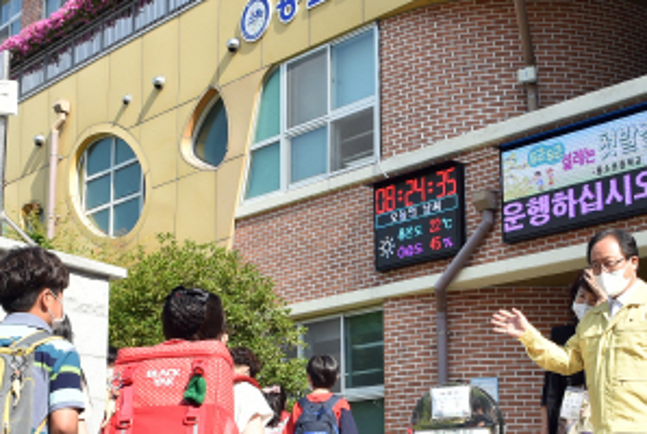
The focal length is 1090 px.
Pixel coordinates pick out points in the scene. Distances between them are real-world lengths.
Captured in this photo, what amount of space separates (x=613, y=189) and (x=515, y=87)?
2.56 m

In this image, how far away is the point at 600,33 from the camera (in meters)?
13.9

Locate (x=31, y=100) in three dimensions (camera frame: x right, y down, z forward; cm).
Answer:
(-573, -226, 2217)

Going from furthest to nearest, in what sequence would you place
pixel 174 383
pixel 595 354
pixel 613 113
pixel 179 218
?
pixel 179 218
pixel 613 113
pixel 595 354
pixel 174 383

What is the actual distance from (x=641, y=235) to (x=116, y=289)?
7245 millimetres

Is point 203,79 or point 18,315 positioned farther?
point 203,79

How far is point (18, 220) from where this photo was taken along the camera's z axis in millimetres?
21107

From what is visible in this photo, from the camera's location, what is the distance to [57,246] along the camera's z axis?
58.7 feet

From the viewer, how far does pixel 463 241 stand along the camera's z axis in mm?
12973

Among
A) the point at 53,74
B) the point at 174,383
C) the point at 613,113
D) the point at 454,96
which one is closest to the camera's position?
the point at 174,383

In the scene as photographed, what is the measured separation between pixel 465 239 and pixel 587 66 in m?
2.78

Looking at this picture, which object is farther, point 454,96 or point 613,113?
point 454,96

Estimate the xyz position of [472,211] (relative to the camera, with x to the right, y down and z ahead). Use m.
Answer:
(1.78, -0.06, 12.96)

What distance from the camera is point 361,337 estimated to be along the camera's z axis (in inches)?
570

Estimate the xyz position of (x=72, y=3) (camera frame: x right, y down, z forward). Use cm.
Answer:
(-461, -392, 2089)

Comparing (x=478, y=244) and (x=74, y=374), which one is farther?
(x=478, y=244)

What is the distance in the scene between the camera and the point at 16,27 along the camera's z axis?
1041 inches

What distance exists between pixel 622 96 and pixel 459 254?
2.71m

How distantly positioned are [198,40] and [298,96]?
2.67m

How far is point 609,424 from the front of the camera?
210 inches

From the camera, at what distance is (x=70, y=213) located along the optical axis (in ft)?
66.9

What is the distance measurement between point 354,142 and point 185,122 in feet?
12.6

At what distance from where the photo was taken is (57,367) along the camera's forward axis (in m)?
3.82
